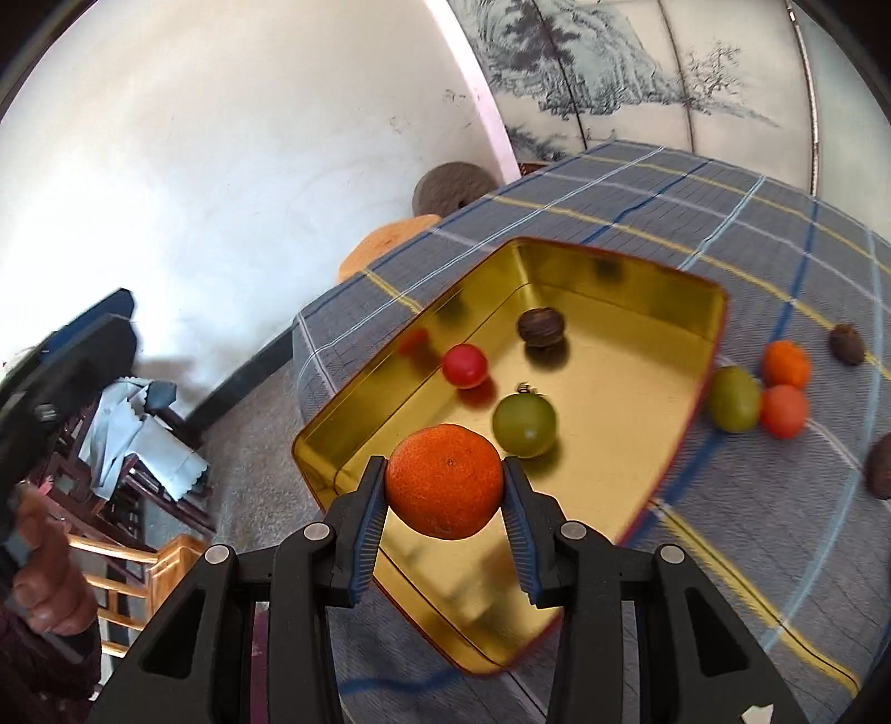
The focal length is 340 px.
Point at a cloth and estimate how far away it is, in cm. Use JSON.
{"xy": [719, 491], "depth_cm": 12.8}
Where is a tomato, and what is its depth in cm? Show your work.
Position in the image: (465, 368)
Endpoints: (458, 345), (472, 388)
Span in pixels = sqrt((472 - 458)**2 + (388 - 345)**2) = 45 px
Physical span ~ 2.9 cm
Depth = focal length * physical span / span in pixels = 340 * 2.9 / 45 = 21.9 cm
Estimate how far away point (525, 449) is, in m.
0.173
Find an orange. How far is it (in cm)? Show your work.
Position in the image: (444, 478)
Endpoints: (390, 456), (499, 506)
Span in pixels = sqrt((499 - 390)**2 + (506 - 456)**2) = 120 px
Physical span ~ 3.8 cm
Depth = focal length * physical span / span in pixels = 340 * 3.8 / 120 = 10.8 cm
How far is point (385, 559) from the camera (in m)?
0.173
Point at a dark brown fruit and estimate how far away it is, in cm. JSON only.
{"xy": [539, 328], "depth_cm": 22.1}
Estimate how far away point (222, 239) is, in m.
1.191
